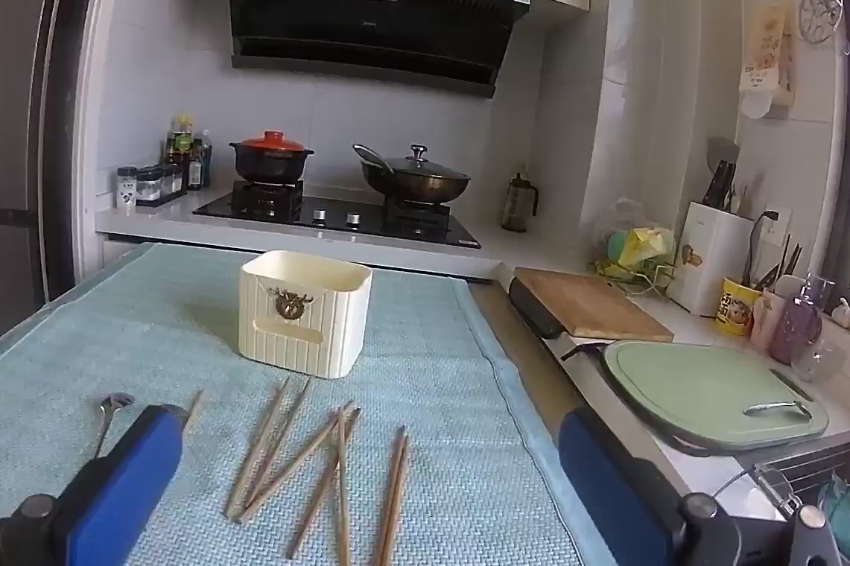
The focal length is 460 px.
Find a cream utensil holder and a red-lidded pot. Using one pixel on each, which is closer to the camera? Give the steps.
Cream utensil holder: pixel (302, 307), depth ≈ 57.6 cm
Red-lidded pot: pixel (270, 159), depth ≈ 124.4 cm
Depths: 57.6 < 124.4
Answer: cream utensil holder
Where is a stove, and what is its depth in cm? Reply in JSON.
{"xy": [249, 202], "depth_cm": 127.1}
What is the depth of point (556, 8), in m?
1.127
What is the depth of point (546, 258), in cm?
116.0
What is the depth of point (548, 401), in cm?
60.6
